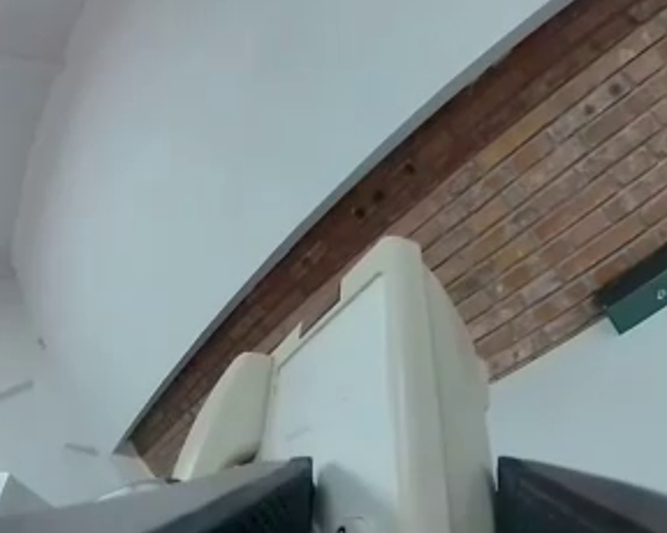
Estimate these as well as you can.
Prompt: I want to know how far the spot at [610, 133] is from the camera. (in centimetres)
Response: 66.1 centimetres

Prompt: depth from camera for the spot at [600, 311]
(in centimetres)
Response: 72.7 centimetres

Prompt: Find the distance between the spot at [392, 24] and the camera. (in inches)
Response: 29.5 inches

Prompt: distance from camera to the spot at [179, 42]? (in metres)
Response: 1.094 metres

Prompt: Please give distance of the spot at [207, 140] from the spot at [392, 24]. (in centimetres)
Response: 64.8 centimetres

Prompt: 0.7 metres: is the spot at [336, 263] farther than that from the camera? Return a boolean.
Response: true

